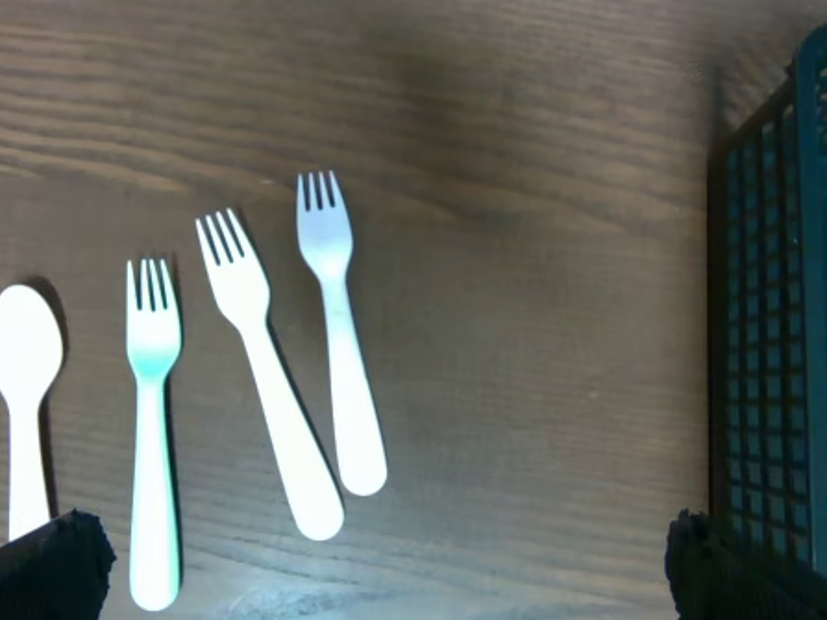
- tcp to the white spoon along the approach axis, how far
I need it in metres. Just the number.
= 0.178
- Is the target, the white spoon, left or right of where the fingers are?
= left
